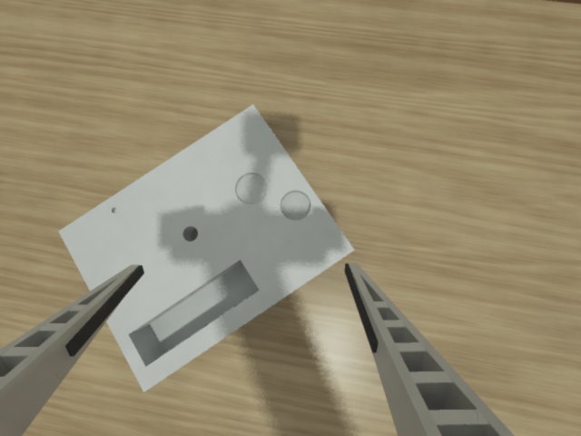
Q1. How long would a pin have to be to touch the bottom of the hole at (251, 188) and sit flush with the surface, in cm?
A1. 0.5

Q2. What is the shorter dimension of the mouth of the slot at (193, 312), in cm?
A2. 3.0

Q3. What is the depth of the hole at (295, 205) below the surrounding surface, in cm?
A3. 0.9

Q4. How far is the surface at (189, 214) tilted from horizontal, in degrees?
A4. 0

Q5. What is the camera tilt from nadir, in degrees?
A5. 7

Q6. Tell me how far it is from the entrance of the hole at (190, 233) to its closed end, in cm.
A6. 1.6

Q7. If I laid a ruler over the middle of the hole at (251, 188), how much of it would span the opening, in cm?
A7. 2.8

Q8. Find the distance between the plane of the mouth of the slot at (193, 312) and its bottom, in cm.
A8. 2.8

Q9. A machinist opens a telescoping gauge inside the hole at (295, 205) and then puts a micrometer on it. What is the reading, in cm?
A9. 2.6

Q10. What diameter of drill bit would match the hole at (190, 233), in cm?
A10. 1.3

